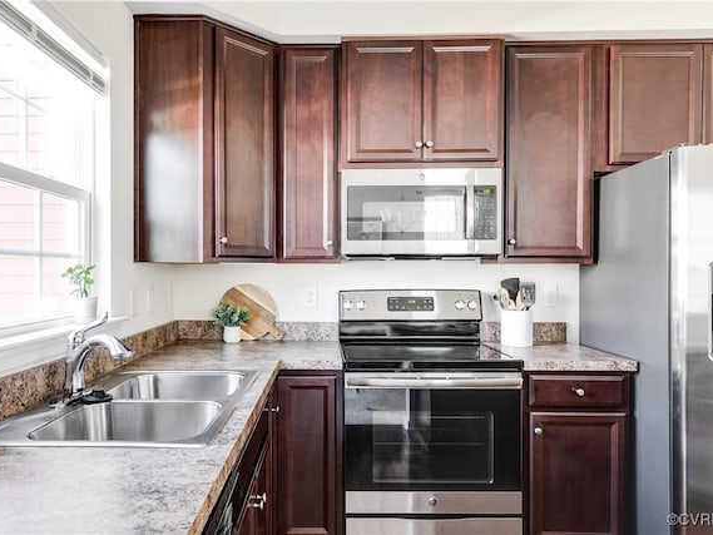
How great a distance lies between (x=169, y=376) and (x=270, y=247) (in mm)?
773

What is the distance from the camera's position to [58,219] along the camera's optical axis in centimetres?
168

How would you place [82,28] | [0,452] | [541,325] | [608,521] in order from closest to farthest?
1. [0,452]
2. [82,28]
3. [608,521]
4. [541,325]

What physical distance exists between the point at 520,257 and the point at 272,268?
1255 millimetres

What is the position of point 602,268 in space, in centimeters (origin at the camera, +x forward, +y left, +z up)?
(233, -115, -1)

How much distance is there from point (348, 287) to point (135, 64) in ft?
4.71

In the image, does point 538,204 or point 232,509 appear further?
point 538,204

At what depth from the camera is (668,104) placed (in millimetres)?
2294

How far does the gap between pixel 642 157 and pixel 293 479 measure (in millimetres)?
2111

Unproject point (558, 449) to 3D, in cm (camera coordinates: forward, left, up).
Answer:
(206, -83, -75)

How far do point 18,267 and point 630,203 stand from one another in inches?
87.7

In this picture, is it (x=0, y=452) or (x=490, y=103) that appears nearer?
(x=0, y=452)

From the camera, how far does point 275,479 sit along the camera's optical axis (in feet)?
6.56

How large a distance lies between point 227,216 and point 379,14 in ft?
3.82

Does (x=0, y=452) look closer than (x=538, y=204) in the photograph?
Yes

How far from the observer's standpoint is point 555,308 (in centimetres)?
264

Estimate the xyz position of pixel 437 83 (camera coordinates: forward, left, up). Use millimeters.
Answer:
(2287, -375, 850)

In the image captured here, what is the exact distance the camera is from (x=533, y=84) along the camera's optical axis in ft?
7.60

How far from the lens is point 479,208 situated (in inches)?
89.9

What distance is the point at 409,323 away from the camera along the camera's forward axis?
253cm

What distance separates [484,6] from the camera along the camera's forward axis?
89.6 inches

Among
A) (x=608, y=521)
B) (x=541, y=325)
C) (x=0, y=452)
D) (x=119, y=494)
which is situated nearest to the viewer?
(x=119, y=494)

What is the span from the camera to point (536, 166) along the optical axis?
232cm
